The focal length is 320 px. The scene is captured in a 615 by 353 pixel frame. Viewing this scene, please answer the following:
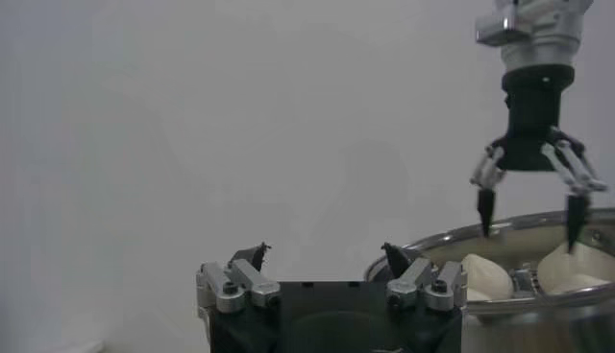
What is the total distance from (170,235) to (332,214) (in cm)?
32.7

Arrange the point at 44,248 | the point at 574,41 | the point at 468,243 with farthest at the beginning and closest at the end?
1. the point at 44,248
2. the point at 468,243
3. the point at 574,41

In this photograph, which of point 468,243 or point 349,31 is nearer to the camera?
point 468,243

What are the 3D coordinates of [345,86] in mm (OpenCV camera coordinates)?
(73, -183, 634)

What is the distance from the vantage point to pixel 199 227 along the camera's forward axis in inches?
24.79

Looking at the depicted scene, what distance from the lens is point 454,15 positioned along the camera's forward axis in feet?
2.08

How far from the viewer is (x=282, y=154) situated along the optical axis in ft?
2.07

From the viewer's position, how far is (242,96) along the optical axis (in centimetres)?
63.2

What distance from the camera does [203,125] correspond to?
0.63m

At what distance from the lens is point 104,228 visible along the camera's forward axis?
0.63 meters

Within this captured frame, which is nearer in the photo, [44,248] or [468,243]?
[468,243]

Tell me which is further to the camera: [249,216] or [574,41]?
[249,216]

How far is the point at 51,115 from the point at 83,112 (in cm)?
6.3

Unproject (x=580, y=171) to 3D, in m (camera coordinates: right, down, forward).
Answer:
(0.250, -0.006, 0.287)

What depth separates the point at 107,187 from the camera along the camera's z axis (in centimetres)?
62.6

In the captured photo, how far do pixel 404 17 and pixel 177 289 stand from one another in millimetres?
712

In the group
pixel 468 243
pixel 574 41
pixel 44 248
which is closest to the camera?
pixel 574 41

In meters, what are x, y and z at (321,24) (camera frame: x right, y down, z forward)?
(0.025, -0.310, 0.636)

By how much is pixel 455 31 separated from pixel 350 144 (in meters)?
0.32

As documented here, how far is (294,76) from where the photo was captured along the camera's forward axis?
0.63 metres

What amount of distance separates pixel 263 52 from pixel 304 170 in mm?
251

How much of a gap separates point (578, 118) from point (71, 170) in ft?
3.33

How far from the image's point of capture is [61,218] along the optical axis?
2.049ft
